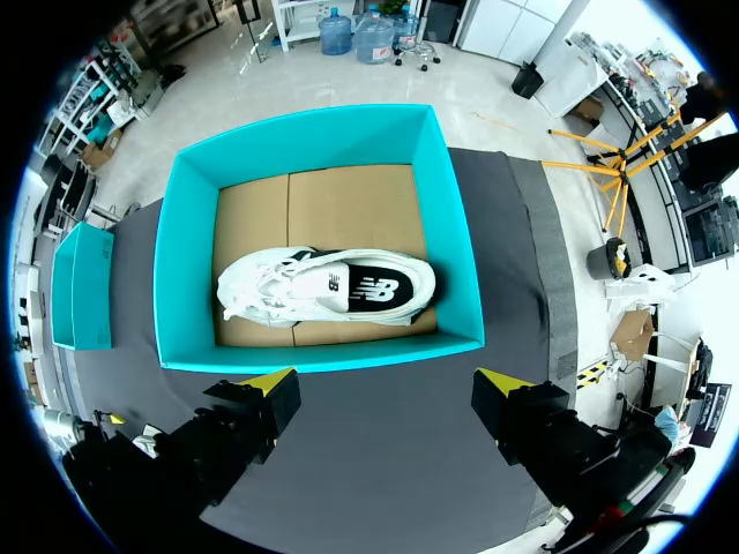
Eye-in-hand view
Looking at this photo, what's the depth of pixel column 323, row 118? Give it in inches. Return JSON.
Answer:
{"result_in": 9.7}
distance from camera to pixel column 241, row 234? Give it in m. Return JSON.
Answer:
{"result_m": 0.341}
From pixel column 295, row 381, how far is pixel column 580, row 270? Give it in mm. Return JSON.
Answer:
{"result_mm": 1752}
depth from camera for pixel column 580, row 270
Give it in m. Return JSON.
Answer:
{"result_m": 1.243}
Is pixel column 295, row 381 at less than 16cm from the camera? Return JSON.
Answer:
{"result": true}
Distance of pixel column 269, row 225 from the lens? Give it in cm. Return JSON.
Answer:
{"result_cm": 34.6}
